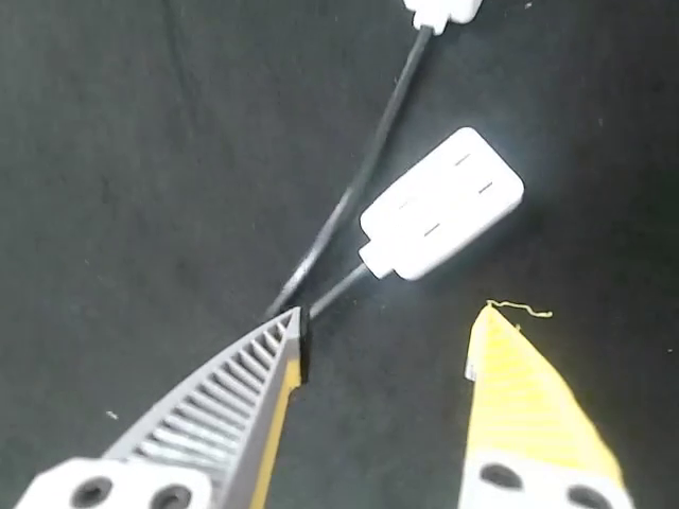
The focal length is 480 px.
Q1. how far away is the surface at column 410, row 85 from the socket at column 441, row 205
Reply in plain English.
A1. I'd say 5.5 centimeters.

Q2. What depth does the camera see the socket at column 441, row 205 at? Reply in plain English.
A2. 15.9 centimeters from the camera.

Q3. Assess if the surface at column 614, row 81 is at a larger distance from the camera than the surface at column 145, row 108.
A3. no

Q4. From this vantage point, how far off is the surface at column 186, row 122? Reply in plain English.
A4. 21.1 centimeters.

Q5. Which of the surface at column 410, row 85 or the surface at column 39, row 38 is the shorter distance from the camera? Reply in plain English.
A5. The closer one is the surface at column 410, row 85.

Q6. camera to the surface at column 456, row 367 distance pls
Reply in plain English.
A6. 17.1 centimeters or so.

